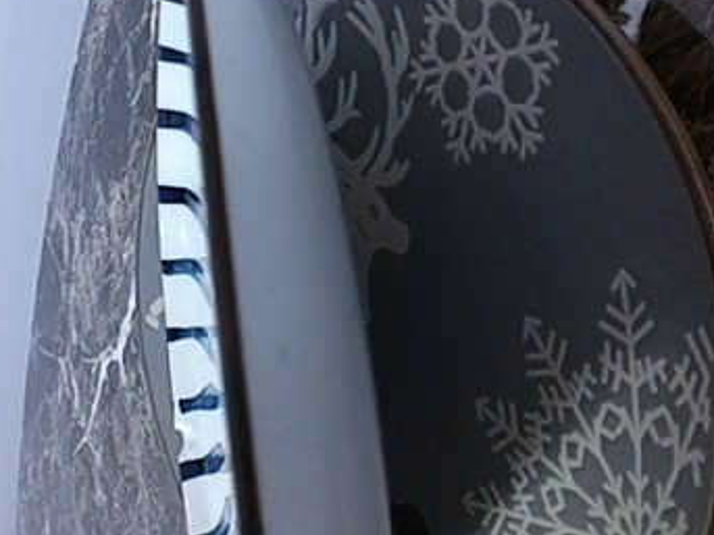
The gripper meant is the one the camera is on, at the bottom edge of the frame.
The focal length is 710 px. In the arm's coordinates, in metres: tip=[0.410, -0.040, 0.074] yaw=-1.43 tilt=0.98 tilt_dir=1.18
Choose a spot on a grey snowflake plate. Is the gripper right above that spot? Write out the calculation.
Grey snowflake plate: pixel (567, 294)
Going straight down, the gripper lands at: (557, 441)
Error right in the picture ≈ 0.001 m
Error up in the picture ≈ 0.029 m
Picture right, in the arm's axes = (cos(yaw), sin(yaw)) = (cos(-1.43), sin(-1.43)) = (0.140, -0.990)
Picture up, in the arm's axes = (-sin(yaw), cos(yaw)) = (0.990, 0.140)
Move = error right · picture right + error up · picture up = 0.001 · (0.140, -0.990) + 0.029 · (0.990, 0.140) = (0.029, 0.003) m
New position = tip + move = (0.410, -0.040) + (0.029, 0.003) = (0.439, -0.037) m
Length of the move = √(0.029² + 0.003²) = 0.029 m
Lined up (within 0.02 m)? 0.029 ≥ 0.02, so no
